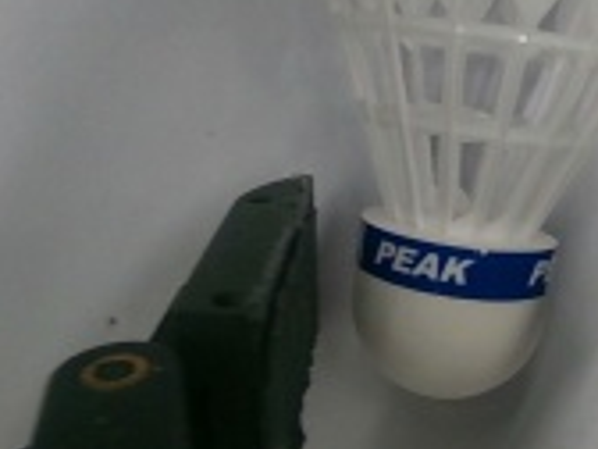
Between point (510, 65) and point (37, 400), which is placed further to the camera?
point (37, 400)

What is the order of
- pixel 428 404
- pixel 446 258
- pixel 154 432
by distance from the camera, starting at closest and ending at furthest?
pixel 154 432 → pixel 446 258 → pixel 428 404

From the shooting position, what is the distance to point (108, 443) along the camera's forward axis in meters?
0.060

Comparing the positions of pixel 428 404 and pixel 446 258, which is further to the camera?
pixel 428 404

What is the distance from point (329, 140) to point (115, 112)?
3.3 cm

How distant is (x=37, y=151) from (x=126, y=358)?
0.065 m

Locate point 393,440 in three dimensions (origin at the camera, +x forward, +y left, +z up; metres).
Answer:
(0.118, -0.015, -0.033)

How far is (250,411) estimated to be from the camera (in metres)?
0.071

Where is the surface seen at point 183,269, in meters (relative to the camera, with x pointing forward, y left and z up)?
(0.122, 0.017, -0.007)

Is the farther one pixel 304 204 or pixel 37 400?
pixel 37 400

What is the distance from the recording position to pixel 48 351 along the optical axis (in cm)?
12.3

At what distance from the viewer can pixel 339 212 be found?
0.120 metres

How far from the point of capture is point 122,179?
12.3 centimetres

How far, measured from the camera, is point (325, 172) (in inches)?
4.76

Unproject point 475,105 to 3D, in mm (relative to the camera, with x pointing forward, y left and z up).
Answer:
(74, -17, 12)

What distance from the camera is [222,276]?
0.253 ft

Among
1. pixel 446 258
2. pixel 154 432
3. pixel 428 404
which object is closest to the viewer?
pixel 154 432

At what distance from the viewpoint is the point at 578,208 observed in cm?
11.7

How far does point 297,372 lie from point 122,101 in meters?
0.058

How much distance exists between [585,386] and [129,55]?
8.8cm

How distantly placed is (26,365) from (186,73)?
50 mm

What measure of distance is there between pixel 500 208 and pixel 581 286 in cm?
4.6

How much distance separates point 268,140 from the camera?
122 mm
